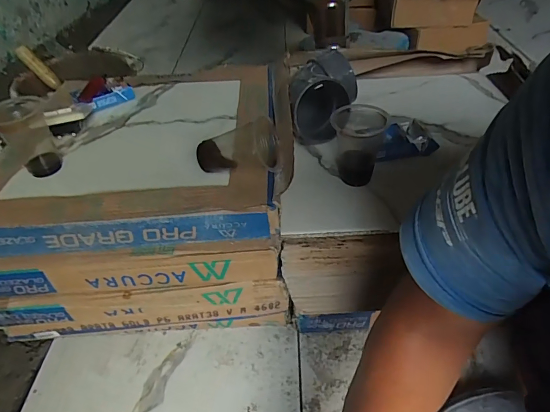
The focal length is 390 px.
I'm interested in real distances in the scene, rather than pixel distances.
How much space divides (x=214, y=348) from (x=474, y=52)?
704mm

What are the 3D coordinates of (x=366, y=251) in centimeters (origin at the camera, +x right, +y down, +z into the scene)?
(11.3, 5.6, 48.6)

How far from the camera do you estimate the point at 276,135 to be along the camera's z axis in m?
0.501

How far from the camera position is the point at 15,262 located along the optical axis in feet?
1.631

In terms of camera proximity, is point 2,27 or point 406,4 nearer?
point 406,4

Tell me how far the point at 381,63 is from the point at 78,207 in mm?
587

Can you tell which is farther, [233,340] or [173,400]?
[233,340]

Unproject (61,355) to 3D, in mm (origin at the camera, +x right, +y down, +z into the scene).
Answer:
(-342, 240, 634)

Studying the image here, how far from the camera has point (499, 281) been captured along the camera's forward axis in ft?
0.768

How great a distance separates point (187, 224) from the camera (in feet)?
1.541

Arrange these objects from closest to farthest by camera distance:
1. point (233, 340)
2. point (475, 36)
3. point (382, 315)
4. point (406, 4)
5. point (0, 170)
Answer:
point (382, 315), point (0, 170), point (233, 340), point (406, 4), point (475, 36)

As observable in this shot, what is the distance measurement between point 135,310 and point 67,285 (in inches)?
3.64

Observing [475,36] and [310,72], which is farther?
[475,36]

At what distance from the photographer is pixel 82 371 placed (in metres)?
0.614

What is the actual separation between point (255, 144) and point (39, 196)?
30.1 cm

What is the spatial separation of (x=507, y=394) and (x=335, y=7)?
0.747 metres

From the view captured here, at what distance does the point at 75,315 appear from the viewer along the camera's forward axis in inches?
21.17

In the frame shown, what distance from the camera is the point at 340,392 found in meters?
0.562

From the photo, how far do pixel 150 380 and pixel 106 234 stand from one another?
0.249 m

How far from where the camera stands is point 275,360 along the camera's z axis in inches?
23.62

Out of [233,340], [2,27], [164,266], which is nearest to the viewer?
[164,266]

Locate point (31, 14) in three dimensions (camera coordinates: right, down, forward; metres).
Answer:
(-1.137, -0.895, 1.805)

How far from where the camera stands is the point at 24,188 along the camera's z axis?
527mm
